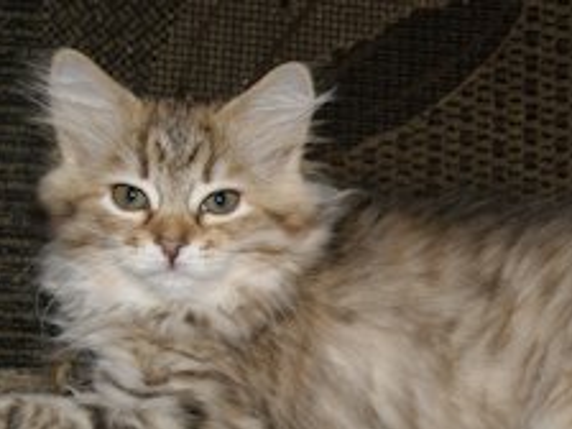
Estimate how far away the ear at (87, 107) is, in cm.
69.5
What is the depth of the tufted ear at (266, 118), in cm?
69.5
